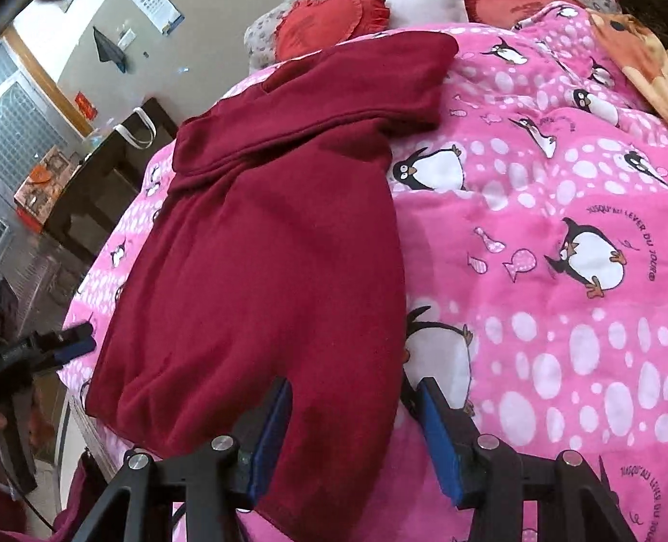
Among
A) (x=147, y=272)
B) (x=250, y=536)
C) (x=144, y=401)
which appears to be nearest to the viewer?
(x=250, y=536)

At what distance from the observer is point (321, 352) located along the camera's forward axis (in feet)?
0.453

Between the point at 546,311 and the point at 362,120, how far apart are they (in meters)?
0.180

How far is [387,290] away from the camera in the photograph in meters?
0.141

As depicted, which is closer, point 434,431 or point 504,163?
point 434,431

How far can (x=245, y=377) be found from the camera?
0.475 feet

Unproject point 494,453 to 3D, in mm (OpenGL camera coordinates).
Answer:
(42, -47, -59)

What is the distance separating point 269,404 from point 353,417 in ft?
0.136

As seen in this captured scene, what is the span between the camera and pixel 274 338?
0.494ft

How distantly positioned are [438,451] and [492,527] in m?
0.038

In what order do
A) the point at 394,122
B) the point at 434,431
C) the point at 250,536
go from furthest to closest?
the point at 394,122 > the point at 250,536 > the point at 434,431

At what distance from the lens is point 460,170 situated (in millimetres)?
181

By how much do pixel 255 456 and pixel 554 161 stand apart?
25.7 centimetres

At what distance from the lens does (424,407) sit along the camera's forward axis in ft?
0.320

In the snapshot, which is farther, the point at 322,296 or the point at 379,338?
the point at 322,296

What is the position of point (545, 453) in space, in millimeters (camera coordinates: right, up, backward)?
(90, -74, -83)

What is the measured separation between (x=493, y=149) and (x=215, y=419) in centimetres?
24.9

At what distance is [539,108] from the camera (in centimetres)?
20.2

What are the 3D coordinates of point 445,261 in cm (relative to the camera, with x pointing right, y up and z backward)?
(5.8, 0.6, -14.9)

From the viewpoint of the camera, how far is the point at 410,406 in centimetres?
11.1

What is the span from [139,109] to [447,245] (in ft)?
6.505

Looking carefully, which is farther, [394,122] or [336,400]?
[394,122]

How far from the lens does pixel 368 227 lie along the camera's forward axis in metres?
0.161
